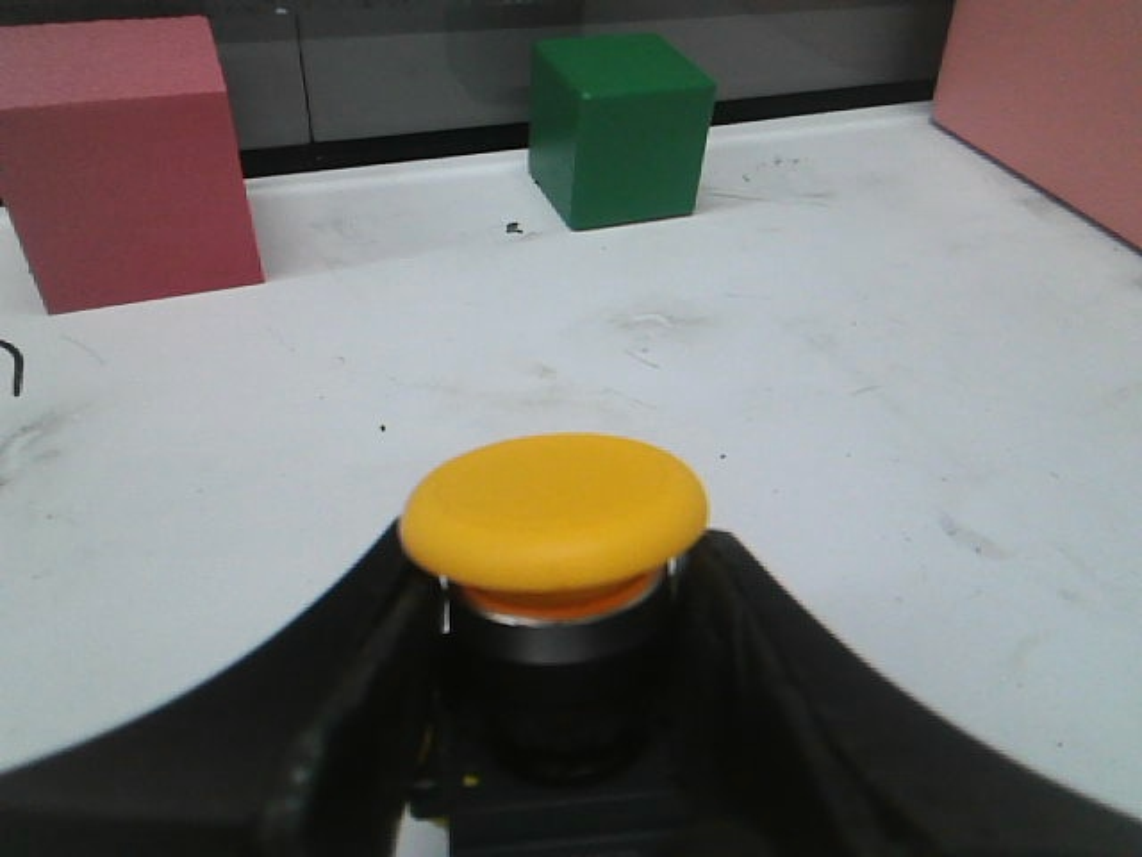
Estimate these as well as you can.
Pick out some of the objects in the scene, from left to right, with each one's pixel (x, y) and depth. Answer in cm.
1. pink block: [122, 177]; 23.4 cm
2. green block: [620, 124]; 28.5 cm
3. pink block: [1050, 90]; 33.2 cm

